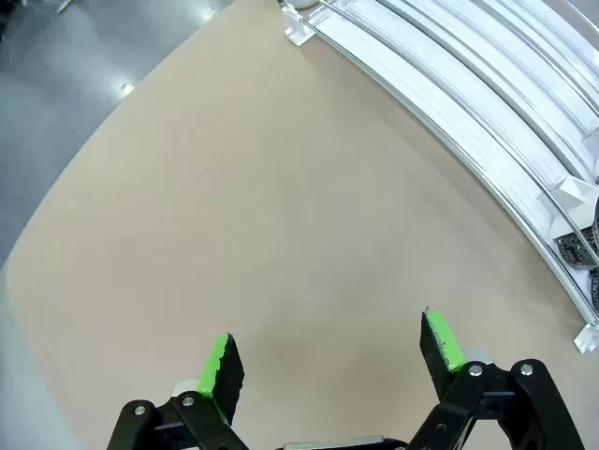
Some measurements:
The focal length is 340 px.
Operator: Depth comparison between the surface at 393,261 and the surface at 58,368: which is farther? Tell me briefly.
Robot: The surface at 58,368 lies farther out.
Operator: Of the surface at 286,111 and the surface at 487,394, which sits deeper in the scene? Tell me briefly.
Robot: The surface at 286,111 is the more distant one.
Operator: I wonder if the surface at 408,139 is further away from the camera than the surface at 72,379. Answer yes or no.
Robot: no
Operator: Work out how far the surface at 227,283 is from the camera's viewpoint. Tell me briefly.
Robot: I'd say 0.263 meters.
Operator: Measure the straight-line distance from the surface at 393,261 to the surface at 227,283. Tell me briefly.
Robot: 0.129 meters or so.
